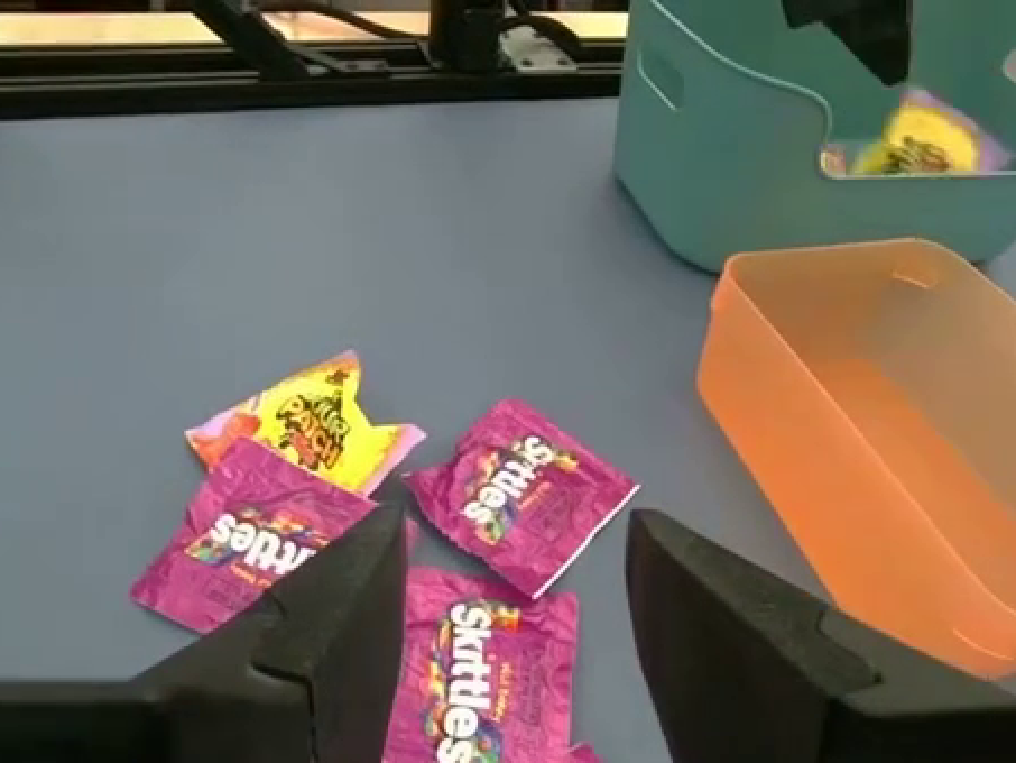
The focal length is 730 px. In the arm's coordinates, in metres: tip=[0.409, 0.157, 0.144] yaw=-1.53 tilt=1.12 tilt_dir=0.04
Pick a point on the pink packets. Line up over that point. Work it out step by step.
Pink packets: at (505, 494)
Where the gripper would land: below the image
Error right in the image ≈ 0.010 m
Error up in the image ≈ 0.115 m
Image right, in the arm's axes = (cos(yaw), sin(yaw)) = (cos(-1.53), sin(-1.53)) = (0.041, -0.999)
Image up, in the arm's axes = (-sin(yaw), cos(yaw)) = (0.999, 0.041)
Move = error right × image right + error up × image up = 0.010 × (0.041, -0.999) + 0.115 × (0.999, 0.041) = (0.115, -0.005) m
Goal = tip + move = (0.409, 0.157) + (0.115, -0.005) = (0.524, 0.152) m
Length of the move = √(0.115² + (-0.005)²) = 0.115 m
Lined up to begin with (within 0.02 m)? 0.115 ≥ 0.02, so no
